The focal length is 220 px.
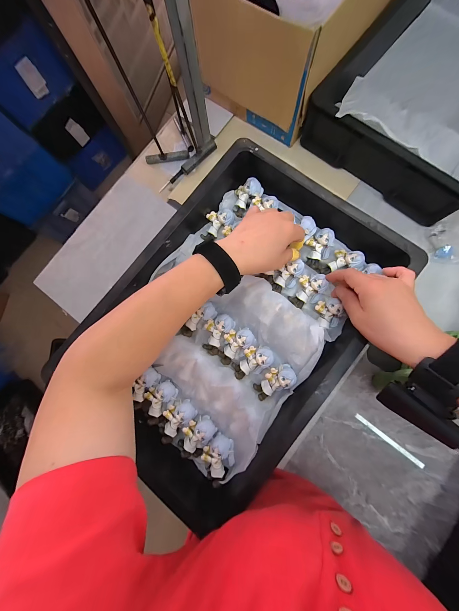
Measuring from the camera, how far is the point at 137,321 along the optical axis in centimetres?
21.2

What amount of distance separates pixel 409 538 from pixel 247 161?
30.78 inches

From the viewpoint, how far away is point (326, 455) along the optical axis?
1.592ft

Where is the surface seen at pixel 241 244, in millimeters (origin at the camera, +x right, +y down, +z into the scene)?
(13, -67, 237)

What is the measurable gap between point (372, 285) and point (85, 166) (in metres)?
1.912

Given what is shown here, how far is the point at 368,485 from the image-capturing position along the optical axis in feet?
1.539

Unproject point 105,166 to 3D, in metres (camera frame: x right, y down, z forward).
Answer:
(-0.912, -1.019, 1.578)

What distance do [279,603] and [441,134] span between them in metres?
0.849

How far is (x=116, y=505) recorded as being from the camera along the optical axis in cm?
16.1

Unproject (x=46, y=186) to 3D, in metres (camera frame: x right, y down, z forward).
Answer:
(-1.155, -0.748, 1.357)

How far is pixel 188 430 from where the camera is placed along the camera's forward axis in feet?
1.015

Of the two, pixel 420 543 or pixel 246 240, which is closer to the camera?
pixel 246 240

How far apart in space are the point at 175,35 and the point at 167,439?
2.214ft

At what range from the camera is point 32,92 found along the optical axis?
3.453 feet

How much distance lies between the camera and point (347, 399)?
0.503m

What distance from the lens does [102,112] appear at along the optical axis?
1187 millimetres

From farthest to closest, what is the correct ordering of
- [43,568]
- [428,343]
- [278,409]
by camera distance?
1. [278,409]
2. [428,343]
3. [43,568]

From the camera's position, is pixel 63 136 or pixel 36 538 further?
pixel 63 136

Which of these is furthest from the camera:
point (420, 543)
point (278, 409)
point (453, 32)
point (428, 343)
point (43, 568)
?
point (453, 32)

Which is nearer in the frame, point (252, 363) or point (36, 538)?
point (36, 538)

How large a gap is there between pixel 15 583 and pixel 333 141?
2.567 ft

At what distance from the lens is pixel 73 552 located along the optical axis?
135mm

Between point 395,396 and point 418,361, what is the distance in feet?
0.166
